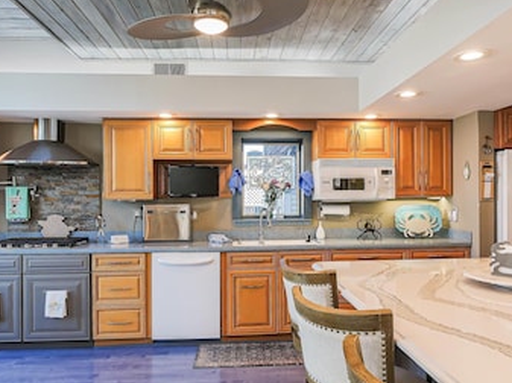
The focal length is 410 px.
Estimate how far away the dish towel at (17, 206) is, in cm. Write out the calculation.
Opposite edges: (17, 186), (17, 222)
Actual size ≈ 36.7 cm
Size in pixels = 222 − 186 = 36 px
Depth = focal length × actual size / size in pixels = 410 × 36.7 / 36 = 418.0 cm
